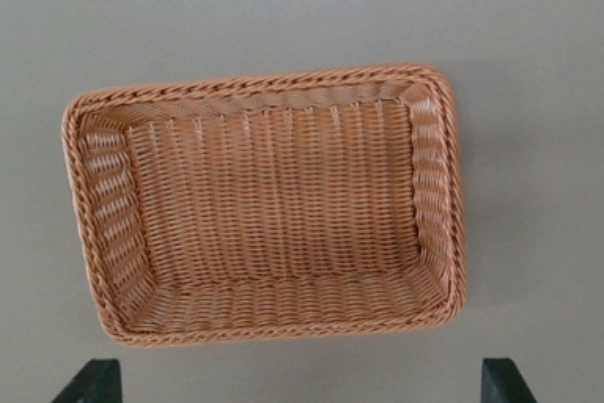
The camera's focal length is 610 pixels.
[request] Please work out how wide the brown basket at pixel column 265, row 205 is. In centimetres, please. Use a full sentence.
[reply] The real width of the brown basket at pixel column 265, row 205 is roughly 23.7cm.
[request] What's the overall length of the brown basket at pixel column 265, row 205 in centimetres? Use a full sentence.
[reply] The length of the brown basket at pixel column 265, row 205 is about 33.8cm.
